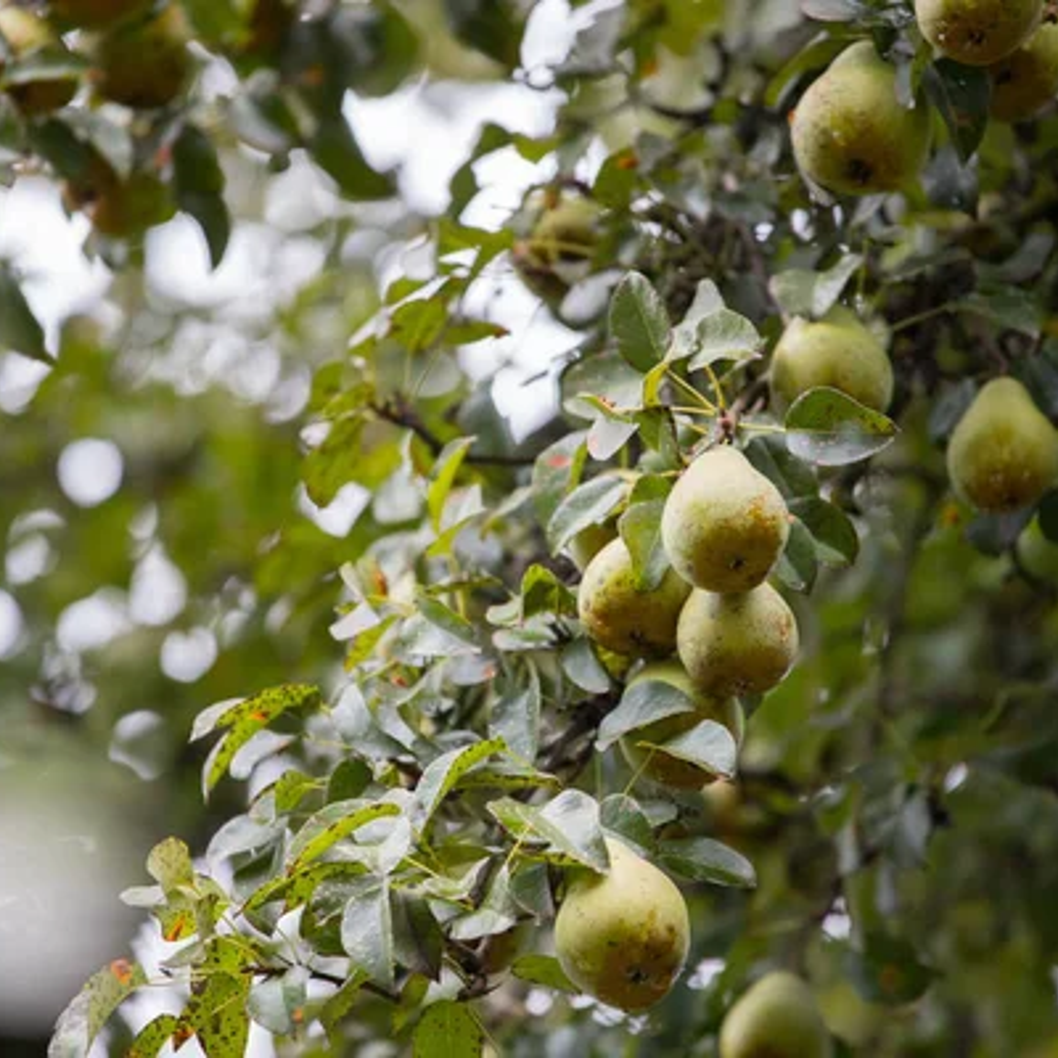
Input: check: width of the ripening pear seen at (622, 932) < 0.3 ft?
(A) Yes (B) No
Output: A
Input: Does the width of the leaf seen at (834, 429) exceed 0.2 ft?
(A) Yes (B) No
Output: B
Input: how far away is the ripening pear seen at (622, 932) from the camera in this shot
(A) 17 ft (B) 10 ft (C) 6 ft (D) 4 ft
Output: D
